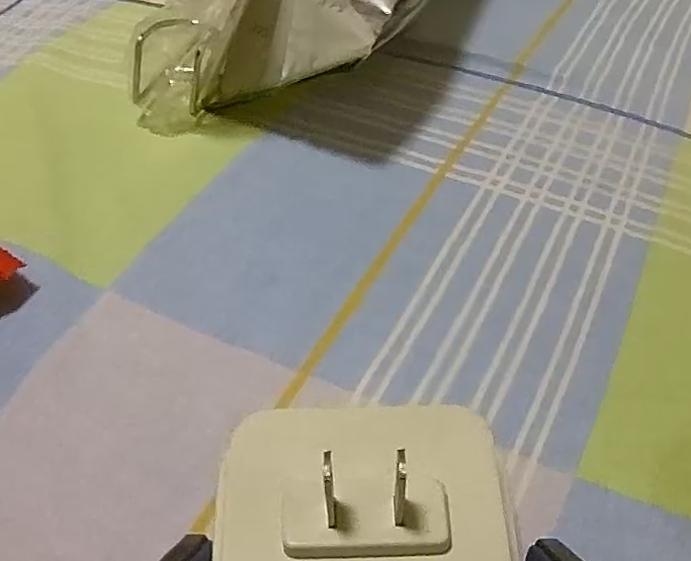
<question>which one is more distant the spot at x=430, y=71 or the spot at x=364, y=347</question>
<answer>The spot at x=430, y=71.</answer>
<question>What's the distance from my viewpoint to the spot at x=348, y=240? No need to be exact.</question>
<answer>232 mm.</answer>
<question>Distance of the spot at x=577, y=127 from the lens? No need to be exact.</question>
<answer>275 mm.</answer>
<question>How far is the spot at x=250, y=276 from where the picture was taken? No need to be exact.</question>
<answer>222 mm.</answer>
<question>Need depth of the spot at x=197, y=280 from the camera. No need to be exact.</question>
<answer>222 mm.</answer>
